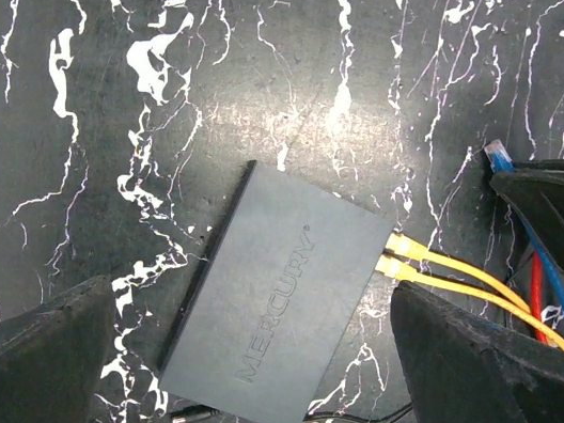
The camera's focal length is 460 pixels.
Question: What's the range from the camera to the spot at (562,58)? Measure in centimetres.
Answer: 34.0 cm

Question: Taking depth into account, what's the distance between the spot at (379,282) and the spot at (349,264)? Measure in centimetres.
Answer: 4.5 cm

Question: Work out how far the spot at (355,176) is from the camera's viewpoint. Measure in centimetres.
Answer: 32.0 cm

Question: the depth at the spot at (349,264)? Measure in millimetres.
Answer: 299 mm

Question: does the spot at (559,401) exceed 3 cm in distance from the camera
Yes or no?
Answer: yes

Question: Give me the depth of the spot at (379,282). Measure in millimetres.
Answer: 332 mm

